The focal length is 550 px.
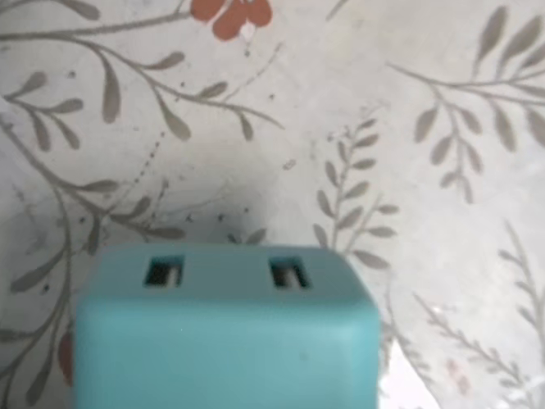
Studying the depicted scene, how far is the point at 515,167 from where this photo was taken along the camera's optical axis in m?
0.121

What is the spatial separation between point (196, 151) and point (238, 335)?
5.4 cm

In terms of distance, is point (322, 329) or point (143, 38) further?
point (143, 38)

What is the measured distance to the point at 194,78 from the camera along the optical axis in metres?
0.115

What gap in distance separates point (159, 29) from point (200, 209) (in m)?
0.037

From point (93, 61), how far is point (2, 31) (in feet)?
0.069

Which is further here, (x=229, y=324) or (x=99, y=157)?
(x=99, y=157)

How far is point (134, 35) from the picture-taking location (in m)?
0.114

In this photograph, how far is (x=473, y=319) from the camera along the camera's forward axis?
0.404ft

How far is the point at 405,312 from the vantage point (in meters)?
0.122

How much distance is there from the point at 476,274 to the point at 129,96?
0.081 meters

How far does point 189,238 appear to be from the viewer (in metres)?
0.118

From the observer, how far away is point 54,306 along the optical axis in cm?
11.7

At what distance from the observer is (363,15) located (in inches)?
4.59

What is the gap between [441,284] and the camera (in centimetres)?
12.2

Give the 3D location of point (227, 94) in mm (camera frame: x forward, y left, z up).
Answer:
(116, 10, 22)

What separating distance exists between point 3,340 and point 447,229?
9.6cm

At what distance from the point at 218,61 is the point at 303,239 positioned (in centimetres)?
4.0

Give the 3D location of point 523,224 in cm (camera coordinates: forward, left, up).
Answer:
(12.2, -5.2, -0.3)

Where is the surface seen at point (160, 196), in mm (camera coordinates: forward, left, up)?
(117, 24, 2)

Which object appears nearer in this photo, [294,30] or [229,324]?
[229,324]
